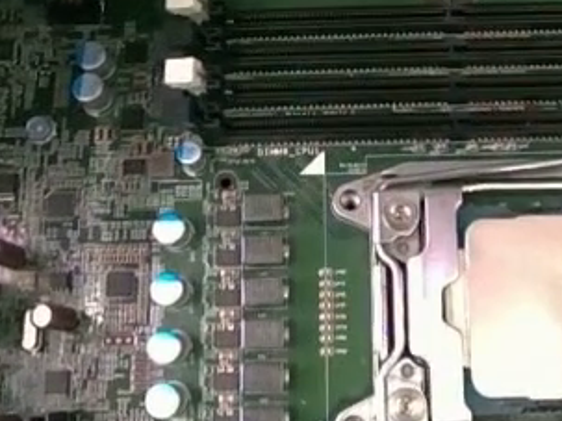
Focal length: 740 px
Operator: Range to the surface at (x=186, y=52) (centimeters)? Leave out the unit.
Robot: 18.6
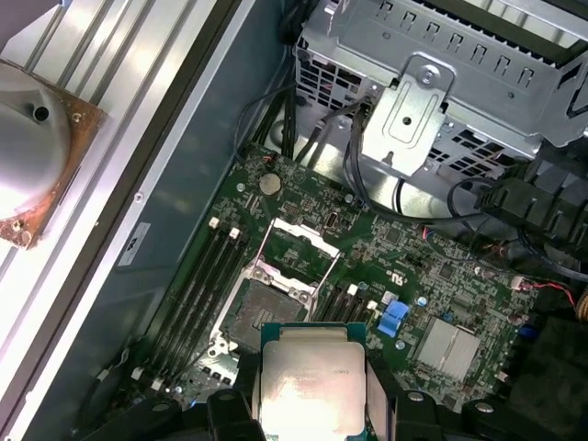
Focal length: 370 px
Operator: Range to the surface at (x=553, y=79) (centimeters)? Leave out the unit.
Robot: 25.9
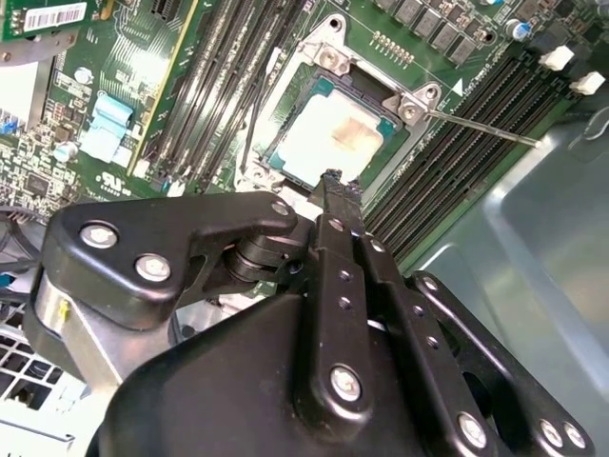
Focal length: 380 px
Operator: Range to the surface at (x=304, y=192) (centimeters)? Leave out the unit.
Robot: 21.0
